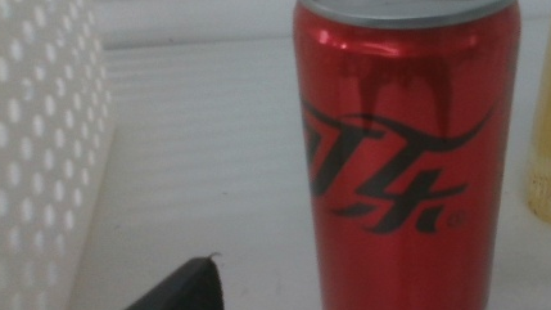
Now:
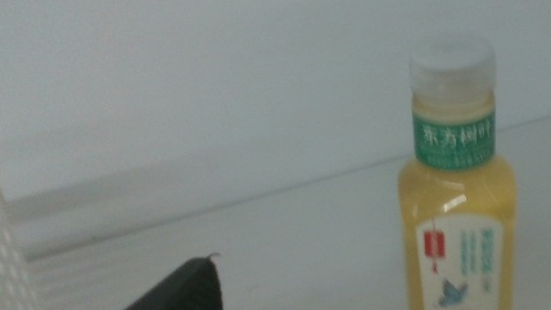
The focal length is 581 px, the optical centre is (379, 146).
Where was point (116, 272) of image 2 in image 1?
[191, 73]
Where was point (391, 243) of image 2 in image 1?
hidden
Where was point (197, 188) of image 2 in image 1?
[288, 5]
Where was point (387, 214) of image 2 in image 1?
hidden
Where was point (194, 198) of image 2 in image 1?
[284, 18]
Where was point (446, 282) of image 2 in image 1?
out of view
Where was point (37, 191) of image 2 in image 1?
out of view
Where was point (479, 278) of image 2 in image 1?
out of view
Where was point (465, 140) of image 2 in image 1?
out of view
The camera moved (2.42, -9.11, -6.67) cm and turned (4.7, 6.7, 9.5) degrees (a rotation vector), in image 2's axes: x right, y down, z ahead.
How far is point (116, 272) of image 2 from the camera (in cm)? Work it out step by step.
Match in image 1: (191, 73)
Lens distortion: small
Without the rotation = (191, 73) rotated by (-4.7, -6.7, -9.5) degrees = (108, 158)
Parallax in y = 158 - 272 = -114 px
Pixels from centre = 158 - 146 = 12 px
Depth = (focal length × move down - pixels from centre × move ahead) / parallax = (581 × (-9.11) - 12 × (-6.67)) / (-114) = (-5292.91 - (-80.04)) / (-114) = -5212.87 / (-114) = 45.7 cm
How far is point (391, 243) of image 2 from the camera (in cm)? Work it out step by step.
Match in image 1: hidden, so can't triangulate
Estimated depth ≈ 46.0 cm
